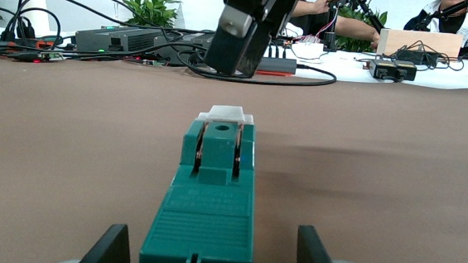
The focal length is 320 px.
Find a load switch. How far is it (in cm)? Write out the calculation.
Location: (207, 216)
Opposite edges: (159, 207), (253, 211)
Apparent size = sqrt((253 - 159)**2 + (211 - 207)**2) = 94 px
Real size ~ 4.3 cm
Depth = focal length * real size / apparent size = 320 * 4.3 / 94 = 14.6 cm
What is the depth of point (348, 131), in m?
0.348
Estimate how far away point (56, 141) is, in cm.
28.2
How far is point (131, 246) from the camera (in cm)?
16.5
